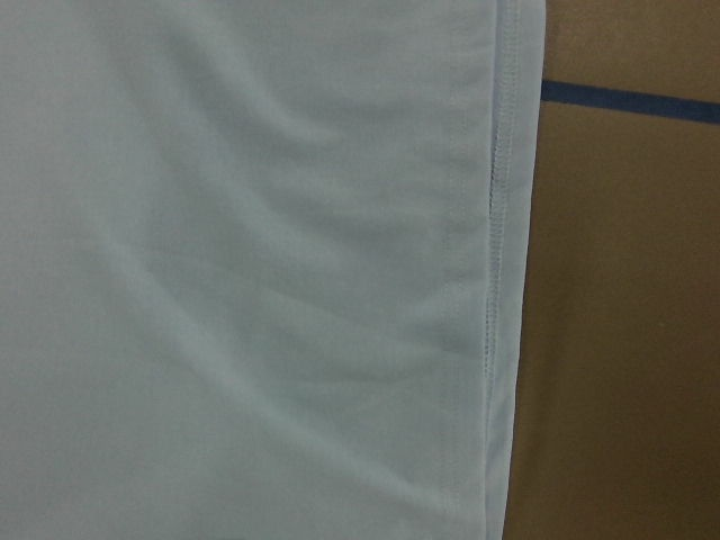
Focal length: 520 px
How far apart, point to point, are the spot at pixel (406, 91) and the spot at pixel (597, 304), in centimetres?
I'd say 13.6 centimetres.
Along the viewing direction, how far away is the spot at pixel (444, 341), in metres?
Maybe 0.247 metres.
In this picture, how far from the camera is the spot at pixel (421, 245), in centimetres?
Estimated at 24.8 centimetres.
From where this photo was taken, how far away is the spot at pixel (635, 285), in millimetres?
It's about 244 millimetres away.
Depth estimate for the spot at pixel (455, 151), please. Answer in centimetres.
Its depth is about 24.8 centimetres.
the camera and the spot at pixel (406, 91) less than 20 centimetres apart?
Nope.
